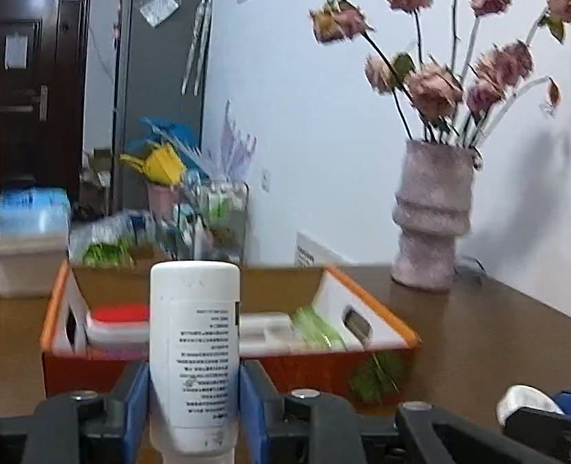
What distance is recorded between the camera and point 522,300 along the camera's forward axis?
84.2 cm

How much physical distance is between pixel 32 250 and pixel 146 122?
236.5 cm

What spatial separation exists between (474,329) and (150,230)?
2566 millimetres

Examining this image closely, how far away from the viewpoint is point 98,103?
4.630 metres

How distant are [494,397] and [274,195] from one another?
5.512 feet

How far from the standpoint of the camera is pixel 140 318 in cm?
53.9

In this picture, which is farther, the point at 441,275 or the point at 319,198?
the point at 319,198

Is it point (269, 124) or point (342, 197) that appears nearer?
point (342, 197)

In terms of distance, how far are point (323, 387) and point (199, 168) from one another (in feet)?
7.769

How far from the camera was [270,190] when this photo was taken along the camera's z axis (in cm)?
217.8

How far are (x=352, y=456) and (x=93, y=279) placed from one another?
54.8 centimetres

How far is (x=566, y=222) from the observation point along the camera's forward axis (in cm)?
80.9

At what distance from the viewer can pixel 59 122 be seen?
4522 mm

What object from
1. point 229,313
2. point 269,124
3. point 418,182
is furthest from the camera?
point 269,124

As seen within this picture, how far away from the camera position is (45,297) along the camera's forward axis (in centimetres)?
62.9

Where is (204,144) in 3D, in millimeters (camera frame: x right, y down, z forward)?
(-499, -555, 3183)

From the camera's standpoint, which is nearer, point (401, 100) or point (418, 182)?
point (418, 182)

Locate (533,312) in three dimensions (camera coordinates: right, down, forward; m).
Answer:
(0.421, 0.129, 0.786)

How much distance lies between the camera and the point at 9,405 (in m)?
0.383

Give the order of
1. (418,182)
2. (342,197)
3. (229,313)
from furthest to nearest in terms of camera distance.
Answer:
(342,197), (418,182), (229,313)

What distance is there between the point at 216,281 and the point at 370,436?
0.225 feet

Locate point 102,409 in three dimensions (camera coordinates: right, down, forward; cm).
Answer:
(-3.8, 3.8, 10.0)

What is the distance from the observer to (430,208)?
81.7cm
